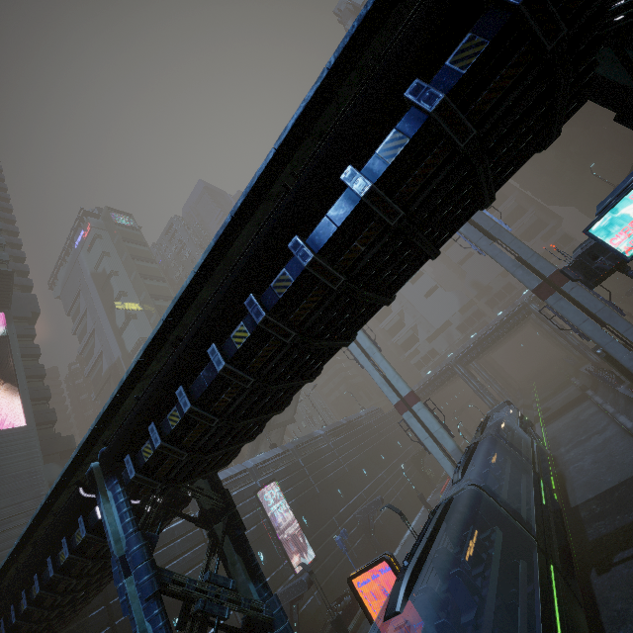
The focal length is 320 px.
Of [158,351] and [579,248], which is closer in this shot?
[158,351]

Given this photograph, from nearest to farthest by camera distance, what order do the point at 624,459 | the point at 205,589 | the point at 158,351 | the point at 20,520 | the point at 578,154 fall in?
the point at 158,351 → the point at 205,589 → the point at 624,459 → the point at 20,520 → the point at 578,154

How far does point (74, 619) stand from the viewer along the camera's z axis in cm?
1498

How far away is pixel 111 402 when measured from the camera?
722 centimetres

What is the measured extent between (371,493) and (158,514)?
103 feet

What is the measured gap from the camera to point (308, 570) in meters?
19.3

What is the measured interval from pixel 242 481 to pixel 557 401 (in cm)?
4580

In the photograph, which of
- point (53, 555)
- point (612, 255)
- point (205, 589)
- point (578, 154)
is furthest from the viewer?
point (578, 154)

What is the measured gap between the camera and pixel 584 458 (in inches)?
951

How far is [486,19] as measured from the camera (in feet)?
12.8

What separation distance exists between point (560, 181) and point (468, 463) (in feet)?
256

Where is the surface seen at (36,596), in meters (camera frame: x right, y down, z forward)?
(-9.22, 9.22, 10.41)

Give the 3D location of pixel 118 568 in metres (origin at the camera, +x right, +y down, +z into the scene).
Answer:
(-4.81, 6.10, 7.67)

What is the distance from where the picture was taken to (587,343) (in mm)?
58656

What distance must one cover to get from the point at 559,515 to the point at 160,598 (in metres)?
18.8

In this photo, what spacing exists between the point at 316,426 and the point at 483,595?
53978 millimetres

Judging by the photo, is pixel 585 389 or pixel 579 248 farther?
pixel 585 389

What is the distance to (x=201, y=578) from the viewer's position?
8695 millimetres

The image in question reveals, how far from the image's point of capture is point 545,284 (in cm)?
2242

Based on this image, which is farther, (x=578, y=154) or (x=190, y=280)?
(x=578, y=154)

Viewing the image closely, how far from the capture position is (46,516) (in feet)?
31.6

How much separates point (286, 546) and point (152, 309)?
161ft

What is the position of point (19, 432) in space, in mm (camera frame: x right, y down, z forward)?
(-26264, 10270, 27969)
